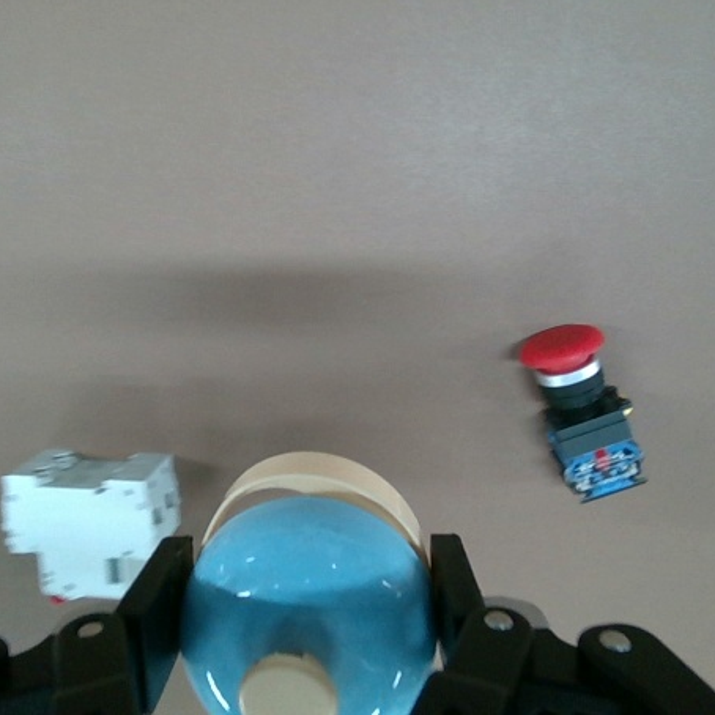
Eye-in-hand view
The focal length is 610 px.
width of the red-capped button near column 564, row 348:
3 centimeters
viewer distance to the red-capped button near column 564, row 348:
27 centimeters
